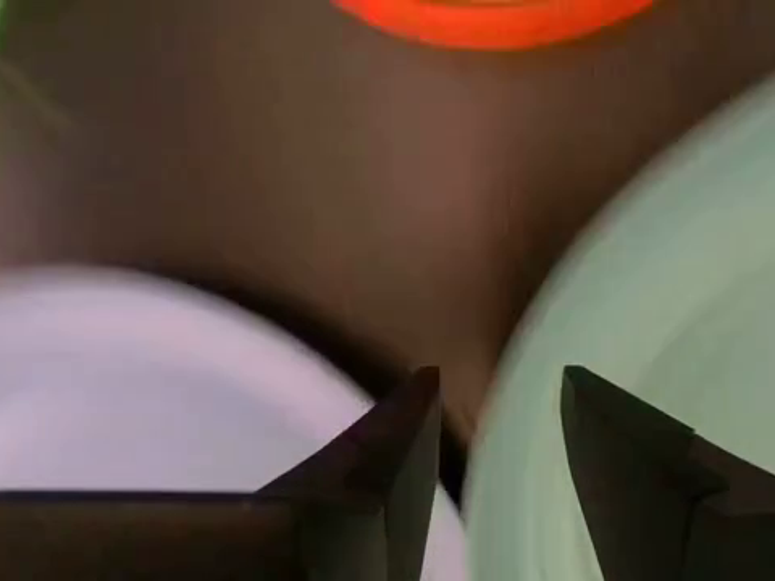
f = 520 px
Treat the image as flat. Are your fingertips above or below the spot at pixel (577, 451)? Above.
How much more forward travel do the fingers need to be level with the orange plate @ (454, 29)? ~6.4 cm.
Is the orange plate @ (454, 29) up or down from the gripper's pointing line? Up.
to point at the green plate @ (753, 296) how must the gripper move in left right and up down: 7.7 cm to the right, then 0.4 cm up.
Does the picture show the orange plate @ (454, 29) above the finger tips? Yes.
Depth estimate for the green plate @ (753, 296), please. ~15.0 cm.
